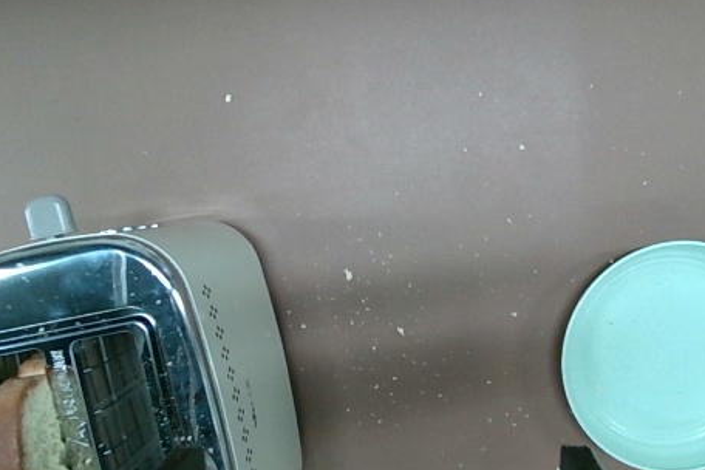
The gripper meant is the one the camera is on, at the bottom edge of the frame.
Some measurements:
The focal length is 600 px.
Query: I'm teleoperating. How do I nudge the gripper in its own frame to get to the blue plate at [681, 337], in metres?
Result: 0.233 to the right / 0.059 down / 0.347 forward
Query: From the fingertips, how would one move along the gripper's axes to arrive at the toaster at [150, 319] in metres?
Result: 0.139 to the left / 0.000 up / 0.164 forward
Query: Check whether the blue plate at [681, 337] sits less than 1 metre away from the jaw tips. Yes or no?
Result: Yes.
